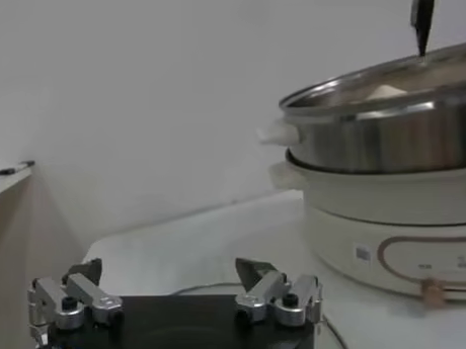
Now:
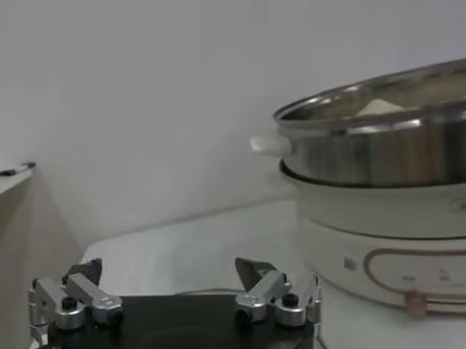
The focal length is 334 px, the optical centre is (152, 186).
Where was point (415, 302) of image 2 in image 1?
[432, 291]
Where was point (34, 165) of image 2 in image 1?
[33, 163]
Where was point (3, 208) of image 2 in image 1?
[2, 208]
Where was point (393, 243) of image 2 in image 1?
[408, 230]
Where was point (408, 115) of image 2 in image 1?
[420, 98]
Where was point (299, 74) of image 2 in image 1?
[300, 63]
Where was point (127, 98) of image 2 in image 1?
[125, 92]
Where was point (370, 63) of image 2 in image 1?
[372, 50]
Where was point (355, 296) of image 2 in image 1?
[367, 287]
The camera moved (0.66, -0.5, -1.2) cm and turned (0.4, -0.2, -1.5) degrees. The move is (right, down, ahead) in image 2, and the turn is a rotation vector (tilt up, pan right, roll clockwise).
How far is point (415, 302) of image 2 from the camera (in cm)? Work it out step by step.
In image 1: (432, 291)
Lens distortion: small
Without the rotation = (432, 291) rotated by (-0.4, 0.2, 1.5) degrees = (432, 301)
Disparity in x = 432 - 415 = 17 px
Pixels from centre = 432 - 152 = 280 px
Depth = (focal length * move right - pixels from centre * move ahead) / disparity = (334 * 0.66 - 280 * (-1.2)) / 17 = (220.44 - (-336)) / 17 = 556.44 / 17 = 32.7 cm
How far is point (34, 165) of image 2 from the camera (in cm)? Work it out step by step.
In image 1: (33, 163)
Lens distortion: small
Without the rotation = (33, 163) rotated by (-0.4, 0.2, 1.5) degrees = (35, 162)
Disparity in y = 162 - 165 = -3 px, too small to triangulate
Depth by eye: about 77.4 cm
